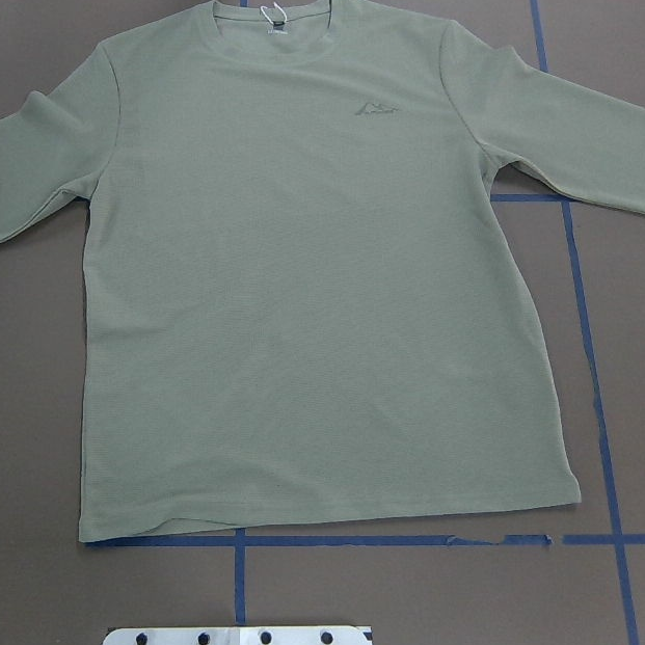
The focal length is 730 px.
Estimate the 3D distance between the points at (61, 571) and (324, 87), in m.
0.655
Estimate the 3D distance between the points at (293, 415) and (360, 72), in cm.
46.8
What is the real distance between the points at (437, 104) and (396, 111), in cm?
5.5
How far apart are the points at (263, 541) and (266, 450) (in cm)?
9.4
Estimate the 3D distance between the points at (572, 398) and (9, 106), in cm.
77.4
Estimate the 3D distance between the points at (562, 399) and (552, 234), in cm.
20.5
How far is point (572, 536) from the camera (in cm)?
76.3
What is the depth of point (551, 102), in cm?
94.6
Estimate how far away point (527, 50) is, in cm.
98.1
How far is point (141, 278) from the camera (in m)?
0.859
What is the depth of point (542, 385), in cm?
81.2
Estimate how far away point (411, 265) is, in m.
0.865
